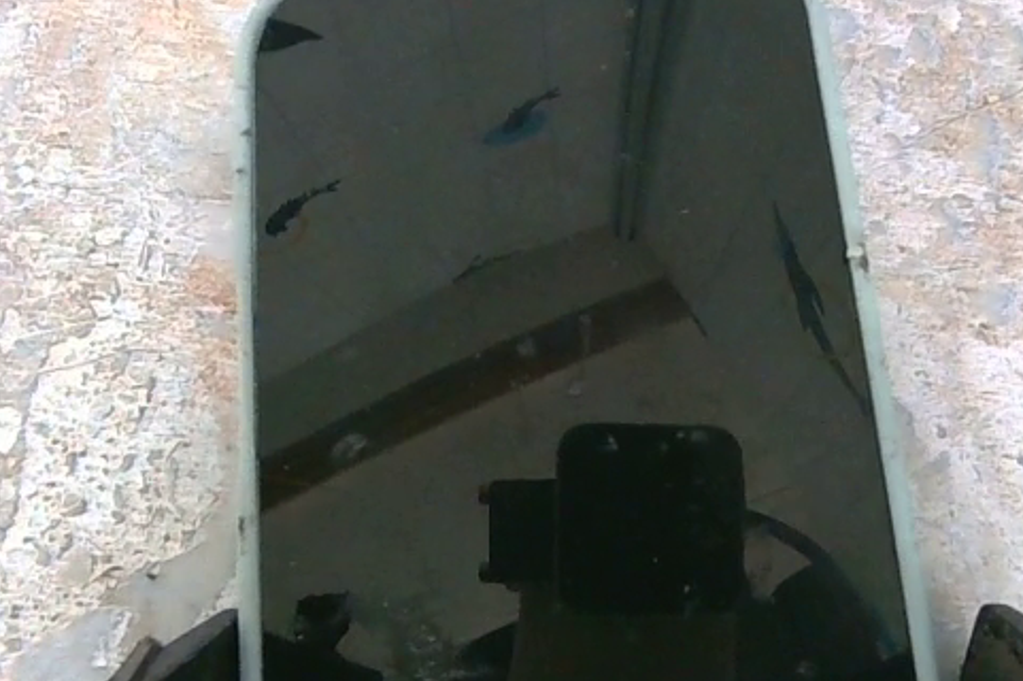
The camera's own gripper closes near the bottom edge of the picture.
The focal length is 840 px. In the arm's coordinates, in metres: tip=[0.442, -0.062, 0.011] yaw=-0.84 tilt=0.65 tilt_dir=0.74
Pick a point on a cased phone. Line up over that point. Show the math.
Cased phone: pixel (571, 264)
Going straight down, the gripper lands at: (617, 654)
Gap right in the image: about -0.005 m
Gap up in the image: about 0.044 m
Image right, in the arm's axes = (cos(yaw), sin(yaw)) = (cos(-0.84), sin(-0.84)) = (0.667, -0.745)
Image up, in the arm's axes = (-sin(yaw), cos(yaw)) = (0.745, 0.667)
Move = gap right * image right + gap up * image up = -0.005 * (0.667, -0.745) + 0.044 * (0.745, 0.667) = (0.029, 0.033) m
Goal = tip + move = (0.442, -0.062) + (0.029, 0.033) = (0.471, -0.029) m
Length of the move = sqrt(0.029^2 + 0.033^2) = 0.044 m
Already lined up (within 0.02 m)? 0.044 >= 0.02, so no
